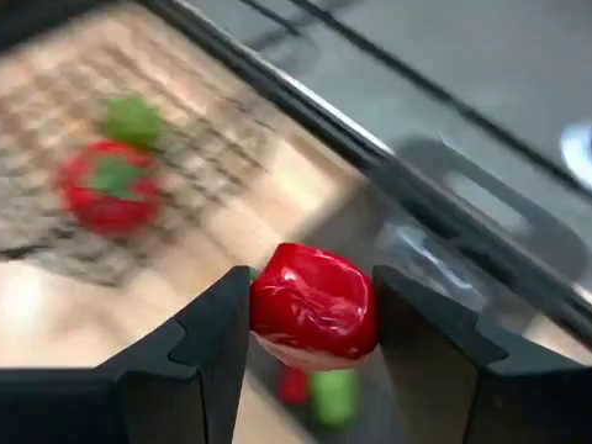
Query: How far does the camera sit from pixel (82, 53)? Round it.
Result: about 41 centimetres
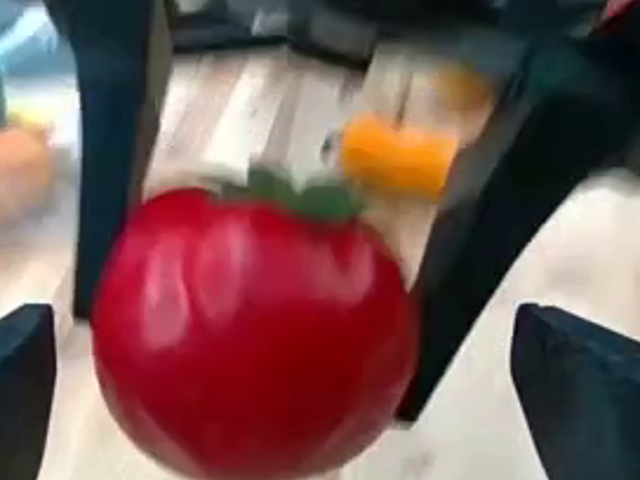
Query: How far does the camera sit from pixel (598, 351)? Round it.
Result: about 9 centimetres
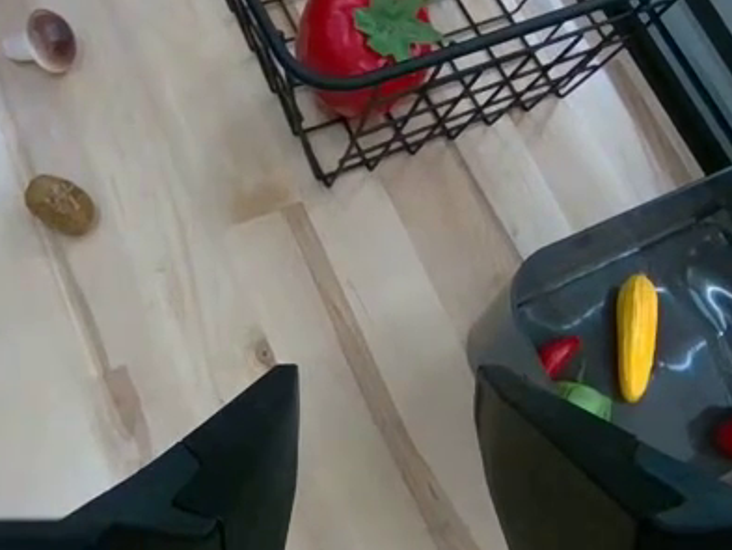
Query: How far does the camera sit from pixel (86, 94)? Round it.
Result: about 32 centimetres
